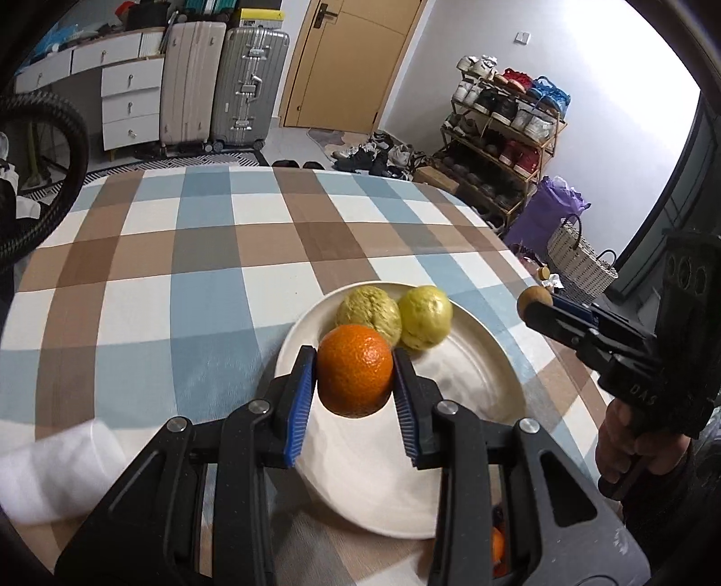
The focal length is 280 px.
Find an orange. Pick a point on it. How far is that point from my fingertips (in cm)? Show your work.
Where the fingertips would meet: pixel (352, 355), depth ≈ 13.1 cm
Orange: pixel (354, 354), depth ≈ 10.3 cm
Forward = object depth - fingertip depth = 10.3 - 13.1 = -2.8 cm
Right of the fingertips ≈ 0.1 cm
Down from the fingertips ≈ -0.7 cm
Distance = √(forward² + right² + down²) = √((-2.8)² + 0.1² + (-0.7)²) = 2.9 cm
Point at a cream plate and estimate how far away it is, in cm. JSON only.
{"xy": [356, 464], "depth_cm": 14.6}
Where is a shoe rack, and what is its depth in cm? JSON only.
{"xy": [484, 123], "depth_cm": 136.8}
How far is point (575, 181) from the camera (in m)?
1.120
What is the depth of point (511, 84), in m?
1.015
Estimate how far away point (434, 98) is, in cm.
179.6
